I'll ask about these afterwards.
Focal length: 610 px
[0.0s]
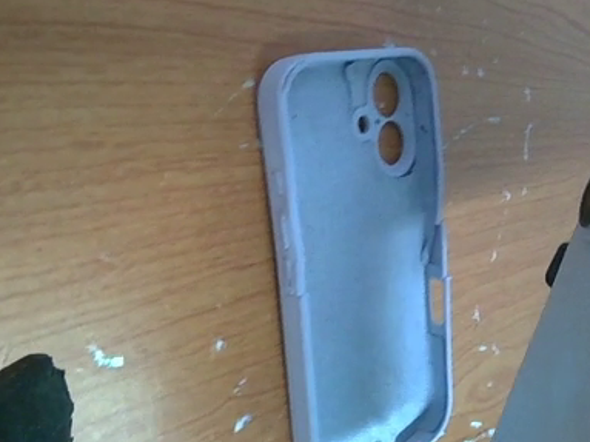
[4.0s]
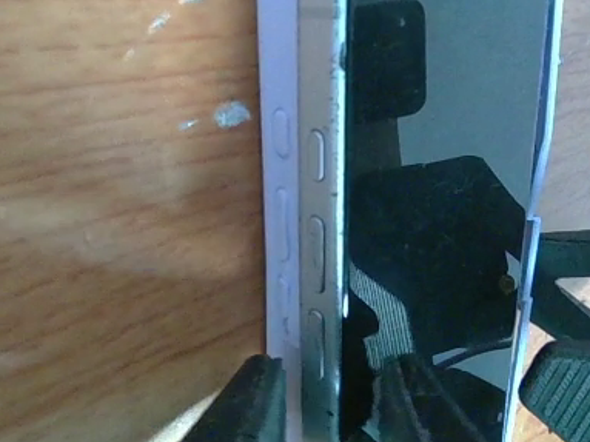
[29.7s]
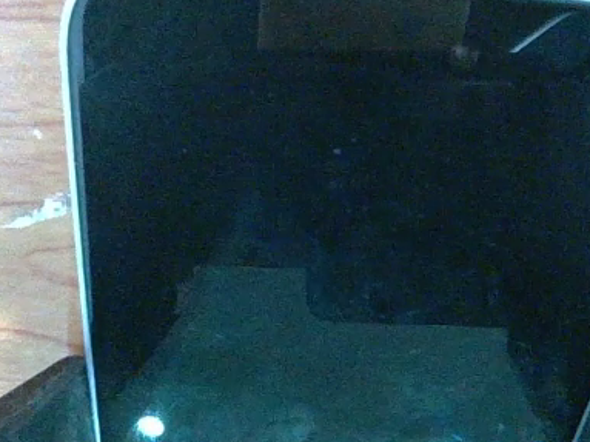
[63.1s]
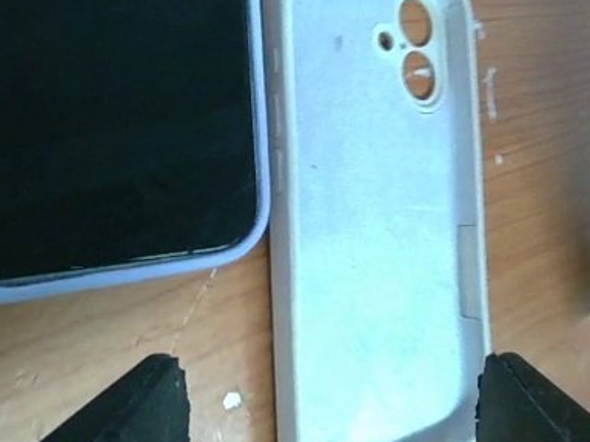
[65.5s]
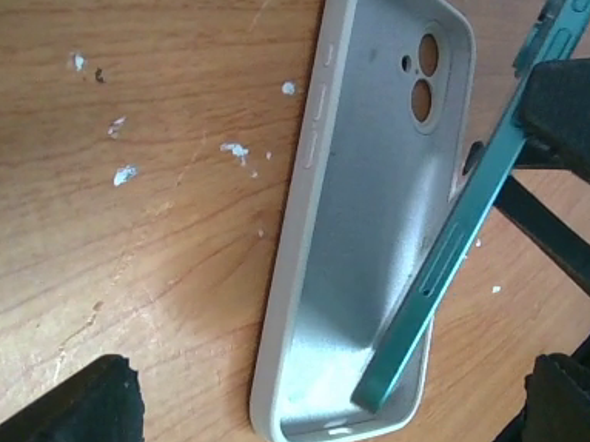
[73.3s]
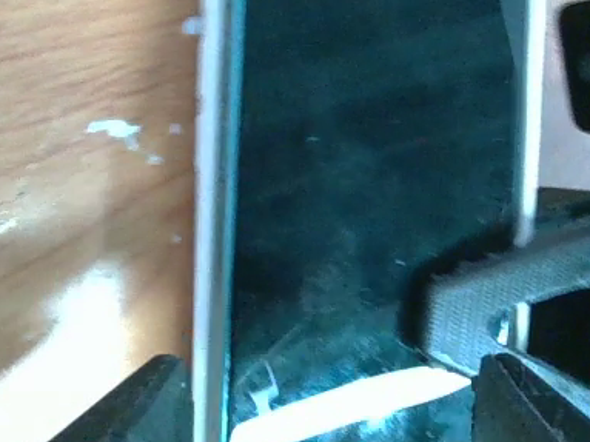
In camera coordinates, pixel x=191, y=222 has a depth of 13 centimetres.
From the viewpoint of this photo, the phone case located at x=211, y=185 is 12 centimetres away.
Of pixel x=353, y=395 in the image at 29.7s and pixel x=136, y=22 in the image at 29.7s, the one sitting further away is pixel x=353, y=395 in the image at 29.7s.
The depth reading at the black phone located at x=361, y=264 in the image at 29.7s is 8 centimetres.
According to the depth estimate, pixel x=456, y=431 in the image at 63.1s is 20 centimetres from the camera.
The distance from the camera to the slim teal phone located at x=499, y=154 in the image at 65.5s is 14 centimetres.
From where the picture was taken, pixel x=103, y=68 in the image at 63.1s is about 12 centimetres away.
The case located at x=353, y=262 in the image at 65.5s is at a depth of 20 centimetres.
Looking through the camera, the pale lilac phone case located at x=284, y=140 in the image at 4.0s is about 9 centimetres away.
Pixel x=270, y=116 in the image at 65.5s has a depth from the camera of 17 centimetres.
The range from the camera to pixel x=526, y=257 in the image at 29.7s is 8 centimetres.
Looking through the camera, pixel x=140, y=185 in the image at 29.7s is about 8 centimetres away.
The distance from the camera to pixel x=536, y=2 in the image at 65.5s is 28 centimetres.
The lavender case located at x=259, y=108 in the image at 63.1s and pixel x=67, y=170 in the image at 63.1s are 5 centimetres apart.
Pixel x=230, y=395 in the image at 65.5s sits 17 centimetres from the camera.
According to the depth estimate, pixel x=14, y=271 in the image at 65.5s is 13 centimetres from the camera.
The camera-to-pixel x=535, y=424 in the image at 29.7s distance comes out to 9 centimetres.
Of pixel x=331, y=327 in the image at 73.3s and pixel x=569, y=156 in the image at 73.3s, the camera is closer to pixel x=331, y=327 in the image at 73.3s.
